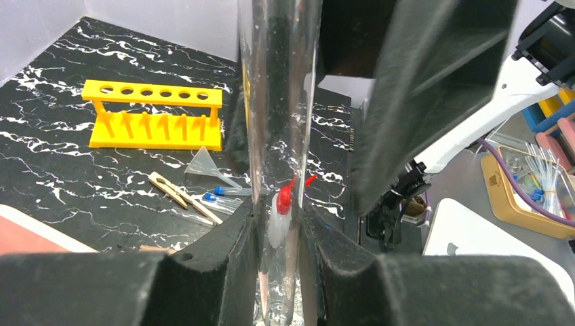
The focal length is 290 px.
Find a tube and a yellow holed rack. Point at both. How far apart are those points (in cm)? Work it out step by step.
Tube: pixel (278, 22), depth ≈ 6.4 cm
Yellow holed rack: pixel (125, 130), depth ≈ 54.1 cm
Gap in the image plane ≈ 29.3 cm
Depth gap = 54.1 − 6.4 = 47.7 cm
Straight-line distance = √(gap in the image plane² + depth gap²) = √(29.3² + 47.7²) = 56.0 cm
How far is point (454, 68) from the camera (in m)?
0.096
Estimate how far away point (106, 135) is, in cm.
53.3
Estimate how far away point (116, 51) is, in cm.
67.8
